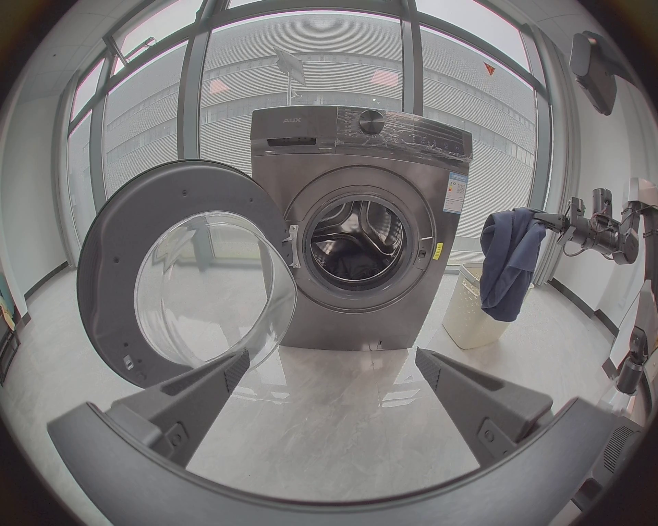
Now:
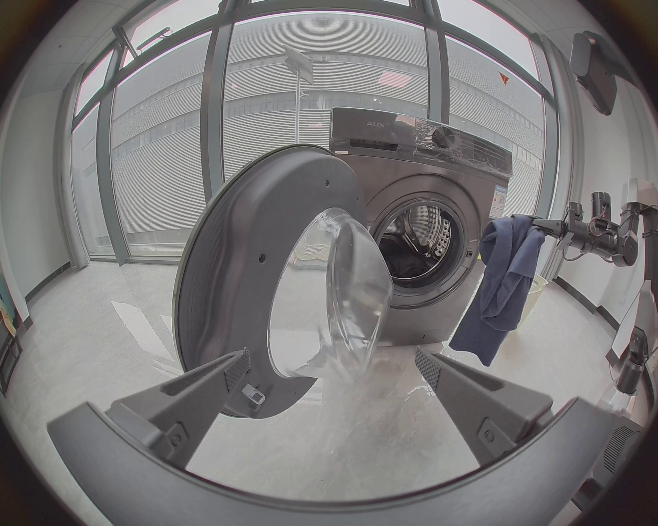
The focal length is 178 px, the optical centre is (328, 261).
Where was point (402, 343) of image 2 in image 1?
[360, 349]
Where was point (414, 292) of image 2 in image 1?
[364, 295]
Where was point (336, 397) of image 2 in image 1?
[278, 397]
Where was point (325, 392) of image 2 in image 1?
[264, 391]
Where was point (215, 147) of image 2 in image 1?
[191, 152]
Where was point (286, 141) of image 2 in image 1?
hidden
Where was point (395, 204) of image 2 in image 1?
[323, 201]
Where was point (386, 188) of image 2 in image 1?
[310, 185]
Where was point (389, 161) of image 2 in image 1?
[309, 156]
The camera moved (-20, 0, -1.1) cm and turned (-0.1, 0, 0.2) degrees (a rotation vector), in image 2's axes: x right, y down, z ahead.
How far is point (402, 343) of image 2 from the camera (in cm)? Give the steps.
Match in image 1: (360, 349)
Lens distortion: too large to triangulate
Estimated depth ≈ 70.6 cm
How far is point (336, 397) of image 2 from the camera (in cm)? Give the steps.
Match in image 1: (278, 397)
Lens distortion: too large to triangulate
Estimated depth ≈ 52.7 cm
